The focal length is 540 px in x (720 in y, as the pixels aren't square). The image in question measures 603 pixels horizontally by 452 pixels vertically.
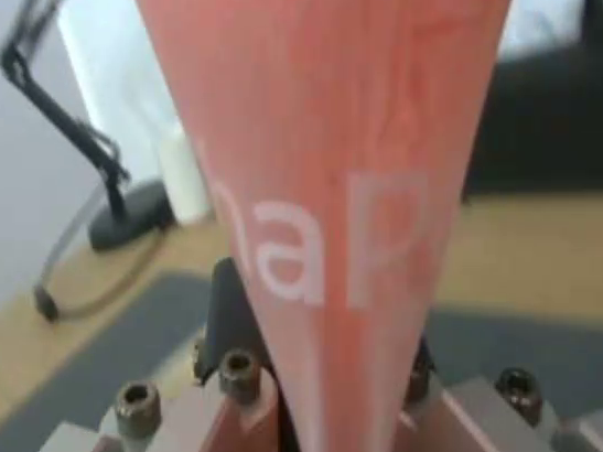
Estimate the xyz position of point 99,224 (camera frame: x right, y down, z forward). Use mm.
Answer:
(-319, -2, 818)

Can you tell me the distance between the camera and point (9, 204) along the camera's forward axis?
3.723ft

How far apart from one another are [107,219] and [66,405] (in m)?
0.357

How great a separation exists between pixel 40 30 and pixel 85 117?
0.435m

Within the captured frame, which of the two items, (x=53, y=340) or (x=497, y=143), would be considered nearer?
(x=497, y=143)

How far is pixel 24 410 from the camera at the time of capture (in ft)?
1.673

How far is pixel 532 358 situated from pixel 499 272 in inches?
3.59

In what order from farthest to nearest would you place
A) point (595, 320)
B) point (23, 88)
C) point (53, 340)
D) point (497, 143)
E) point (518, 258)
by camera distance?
point (23, 88) > point (53, 340) > point (497, 143) > point (518, 258) > point (595, 320)

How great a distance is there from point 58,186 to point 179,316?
0.786 meters

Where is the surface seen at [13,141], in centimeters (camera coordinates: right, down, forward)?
(-63.9, -14.0, 112.6)

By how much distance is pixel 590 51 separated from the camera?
1.533 ft

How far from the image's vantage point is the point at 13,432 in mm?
485

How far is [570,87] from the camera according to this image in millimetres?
462

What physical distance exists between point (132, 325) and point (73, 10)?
71.6cm

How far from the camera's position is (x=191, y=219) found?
0.747m

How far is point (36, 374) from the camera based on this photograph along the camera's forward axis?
560 mm

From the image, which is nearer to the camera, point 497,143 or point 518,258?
point 518,258

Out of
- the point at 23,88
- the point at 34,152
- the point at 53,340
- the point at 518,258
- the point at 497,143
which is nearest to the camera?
the point at 518,258

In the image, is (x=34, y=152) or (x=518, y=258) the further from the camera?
(x=34, y=152)

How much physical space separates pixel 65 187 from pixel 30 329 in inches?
24.02

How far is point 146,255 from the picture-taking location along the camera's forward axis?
2.352 feet

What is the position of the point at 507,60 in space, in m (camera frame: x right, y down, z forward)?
(0.190, -0.117, 0.512)

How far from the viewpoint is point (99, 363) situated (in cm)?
53.7
